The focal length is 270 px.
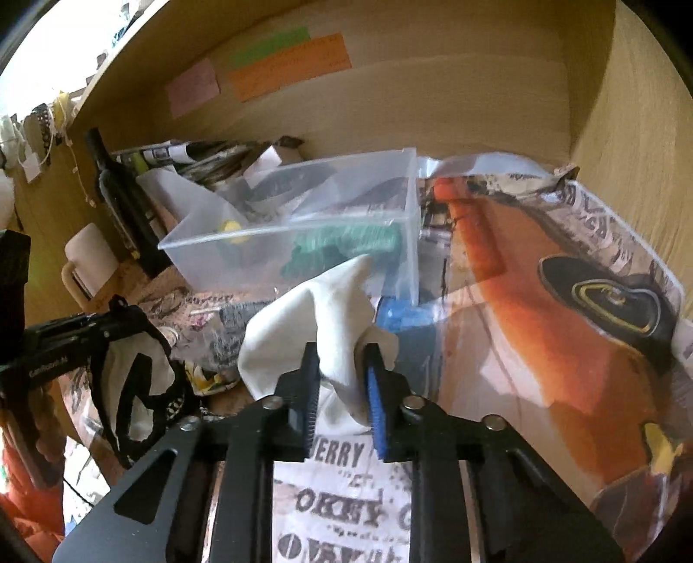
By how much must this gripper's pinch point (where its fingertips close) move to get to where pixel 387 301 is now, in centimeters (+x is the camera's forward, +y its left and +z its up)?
(7.5, -3.6, 2.5)

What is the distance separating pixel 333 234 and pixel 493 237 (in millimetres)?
172

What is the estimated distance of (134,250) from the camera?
13.20 inches

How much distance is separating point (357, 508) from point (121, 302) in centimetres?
22.0

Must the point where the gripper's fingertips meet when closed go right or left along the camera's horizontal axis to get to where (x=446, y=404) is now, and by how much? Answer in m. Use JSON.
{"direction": "right", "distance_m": 0.058}

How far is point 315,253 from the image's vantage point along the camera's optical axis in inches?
7.65

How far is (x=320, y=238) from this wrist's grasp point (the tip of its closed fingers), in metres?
0.09

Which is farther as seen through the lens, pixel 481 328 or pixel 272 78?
pixel 272 78

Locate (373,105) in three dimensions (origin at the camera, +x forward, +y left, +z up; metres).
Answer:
(0.317, -0.047, 0.260)

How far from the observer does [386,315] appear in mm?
194

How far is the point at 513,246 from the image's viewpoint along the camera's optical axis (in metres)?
0.22

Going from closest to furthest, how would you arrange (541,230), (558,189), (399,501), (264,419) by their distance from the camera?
(264,419) < (399,501) < (541,230) < (558,189)

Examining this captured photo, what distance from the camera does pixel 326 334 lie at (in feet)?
0.35

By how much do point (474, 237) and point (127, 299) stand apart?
0.50 meters

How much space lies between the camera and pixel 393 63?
0.863ft

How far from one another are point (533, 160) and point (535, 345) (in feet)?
1.01

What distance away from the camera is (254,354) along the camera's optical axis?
4.90 inches

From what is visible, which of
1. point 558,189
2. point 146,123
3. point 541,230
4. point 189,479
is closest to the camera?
point 189,479

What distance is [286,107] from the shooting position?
35.0cm

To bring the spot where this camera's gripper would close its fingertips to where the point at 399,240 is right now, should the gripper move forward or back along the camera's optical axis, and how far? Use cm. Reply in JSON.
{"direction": "forward", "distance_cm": 3.6}

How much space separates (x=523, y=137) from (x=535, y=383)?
1.116 ft

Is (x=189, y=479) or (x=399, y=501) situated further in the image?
(x=399, y=501)

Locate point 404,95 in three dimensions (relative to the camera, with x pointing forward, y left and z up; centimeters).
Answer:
(29.3, -8.9, 26.6)

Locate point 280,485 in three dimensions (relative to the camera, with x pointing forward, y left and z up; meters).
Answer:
(0.112, 0.032, -0.106)

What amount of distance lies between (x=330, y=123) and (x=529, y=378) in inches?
15.89

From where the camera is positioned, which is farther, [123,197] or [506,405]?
[123,197]

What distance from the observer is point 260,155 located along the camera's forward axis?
1.159ft
